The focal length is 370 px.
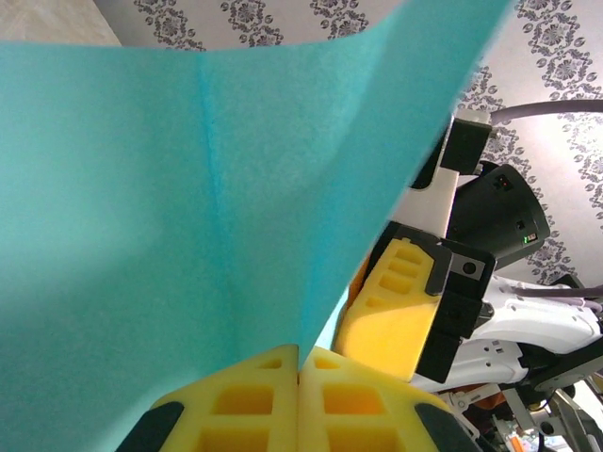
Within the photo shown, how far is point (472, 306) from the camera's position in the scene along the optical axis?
0.576 feet

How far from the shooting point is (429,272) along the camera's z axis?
5.59 inches

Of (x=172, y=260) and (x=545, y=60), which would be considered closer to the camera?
(x=172, y=260)

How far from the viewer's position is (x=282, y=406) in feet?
0.210

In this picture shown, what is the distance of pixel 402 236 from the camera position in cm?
16.8

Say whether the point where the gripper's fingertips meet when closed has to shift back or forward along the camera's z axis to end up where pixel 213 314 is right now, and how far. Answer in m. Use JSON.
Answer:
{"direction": "forward", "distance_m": 0.075}

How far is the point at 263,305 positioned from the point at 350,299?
0.042 metres

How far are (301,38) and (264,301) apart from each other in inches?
23.74

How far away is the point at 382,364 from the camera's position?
0.125m

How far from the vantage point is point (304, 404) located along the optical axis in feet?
0.211

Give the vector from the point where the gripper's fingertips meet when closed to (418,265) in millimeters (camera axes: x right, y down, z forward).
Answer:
(48, -20, 52)

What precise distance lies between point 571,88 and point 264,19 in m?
0.508

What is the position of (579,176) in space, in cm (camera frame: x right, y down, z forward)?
(46.9, -8.7, 60.4)

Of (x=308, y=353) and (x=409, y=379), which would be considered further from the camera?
(x=409, y=379)

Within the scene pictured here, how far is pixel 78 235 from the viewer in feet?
0.461

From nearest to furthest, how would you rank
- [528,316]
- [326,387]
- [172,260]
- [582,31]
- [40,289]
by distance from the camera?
[326,387]
[40,289]
[172,260]
[528,316]
[582,31]

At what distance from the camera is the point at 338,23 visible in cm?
61.8

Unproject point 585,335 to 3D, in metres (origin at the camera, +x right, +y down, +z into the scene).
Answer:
(0.299, 0.110, 0.377)

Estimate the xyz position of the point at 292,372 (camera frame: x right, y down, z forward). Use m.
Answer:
(-0.001, 0.029, 0.076)

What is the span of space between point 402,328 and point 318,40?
0.623m

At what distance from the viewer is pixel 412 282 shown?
0.135 metres

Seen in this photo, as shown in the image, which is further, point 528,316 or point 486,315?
point 528,316

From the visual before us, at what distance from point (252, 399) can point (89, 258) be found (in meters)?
0.100

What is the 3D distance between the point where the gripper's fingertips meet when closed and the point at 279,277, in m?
0.059

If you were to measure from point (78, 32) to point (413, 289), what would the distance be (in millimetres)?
628

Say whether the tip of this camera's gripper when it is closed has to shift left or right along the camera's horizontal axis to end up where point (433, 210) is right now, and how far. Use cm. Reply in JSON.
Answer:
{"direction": "right", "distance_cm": 7.1}

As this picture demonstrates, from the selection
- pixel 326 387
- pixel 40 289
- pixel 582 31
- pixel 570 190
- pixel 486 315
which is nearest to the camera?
pixel 326 387
